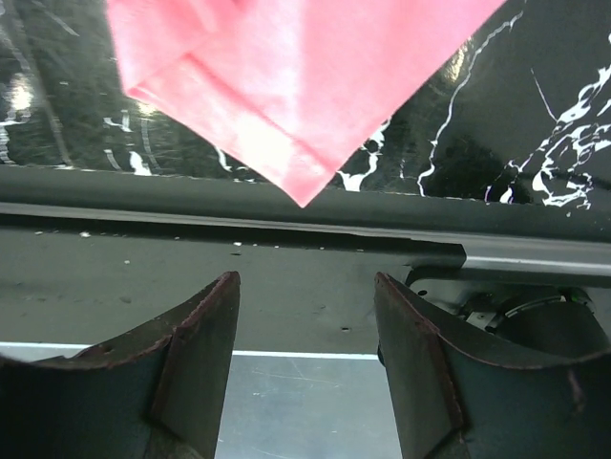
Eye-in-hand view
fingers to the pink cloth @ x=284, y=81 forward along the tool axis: 6 centimetres
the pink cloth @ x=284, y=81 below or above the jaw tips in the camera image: above
